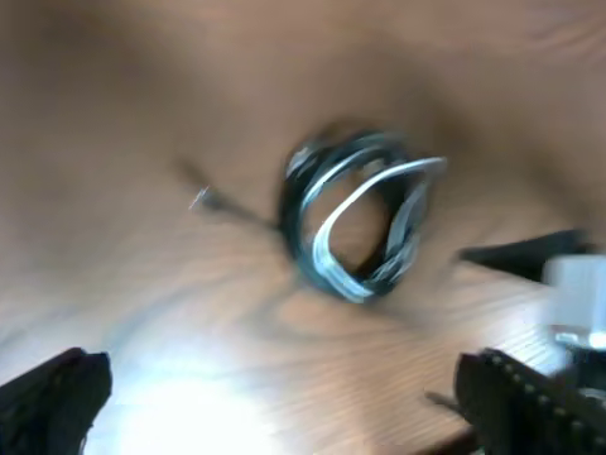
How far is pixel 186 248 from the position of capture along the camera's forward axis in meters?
0.294

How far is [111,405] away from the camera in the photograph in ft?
0.874

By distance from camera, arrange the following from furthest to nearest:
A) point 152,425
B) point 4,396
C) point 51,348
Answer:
1. point 152,425
2. point 51,348
3. point 4,396

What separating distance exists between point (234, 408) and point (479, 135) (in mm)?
360

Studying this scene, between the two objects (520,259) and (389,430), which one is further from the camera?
(389,430)

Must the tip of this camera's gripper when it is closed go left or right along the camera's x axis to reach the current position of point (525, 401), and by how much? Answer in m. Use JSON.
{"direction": "right", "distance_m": 0.046}

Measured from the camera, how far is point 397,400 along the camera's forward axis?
375 millimetres

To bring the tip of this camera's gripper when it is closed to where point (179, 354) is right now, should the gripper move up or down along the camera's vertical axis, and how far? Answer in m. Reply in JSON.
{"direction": "down", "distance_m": 0.057}

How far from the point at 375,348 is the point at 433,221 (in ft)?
0.441

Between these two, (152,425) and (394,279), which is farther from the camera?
(394,279)

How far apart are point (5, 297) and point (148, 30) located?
0.202 meters

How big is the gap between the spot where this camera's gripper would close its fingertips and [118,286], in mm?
213

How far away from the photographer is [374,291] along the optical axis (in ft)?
1.187

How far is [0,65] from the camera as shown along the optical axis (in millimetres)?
245

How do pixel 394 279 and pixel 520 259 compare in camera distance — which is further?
pixel 394 279

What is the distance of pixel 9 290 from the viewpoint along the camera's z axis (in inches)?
9.55

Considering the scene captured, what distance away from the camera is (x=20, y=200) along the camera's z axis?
0.247 meters

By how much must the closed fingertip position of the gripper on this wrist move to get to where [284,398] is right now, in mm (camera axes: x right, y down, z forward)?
(-10, 102, 229)

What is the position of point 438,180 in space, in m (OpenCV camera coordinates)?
(0.134, -0.047, 0.411)

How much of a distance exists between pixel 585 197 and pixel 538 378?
0.547 metres

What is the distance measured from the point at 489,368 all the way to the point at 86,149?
0.879ft

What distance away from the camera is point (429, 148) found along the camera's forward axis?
1.338 feet

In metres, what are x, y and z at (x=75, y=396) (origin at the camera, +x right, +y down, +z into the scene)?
(-0.049, 0.036, 0.085)

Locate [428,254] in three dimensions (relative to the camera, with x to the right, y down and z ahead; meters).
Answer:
(0.120, 0.026, 0.401)

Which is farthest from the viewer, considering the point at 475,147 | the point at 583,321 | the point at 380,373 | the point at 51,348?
the point at 475,147

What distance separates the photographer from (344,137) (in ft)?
1.185

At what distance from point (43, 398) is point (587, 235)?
0.606 meters
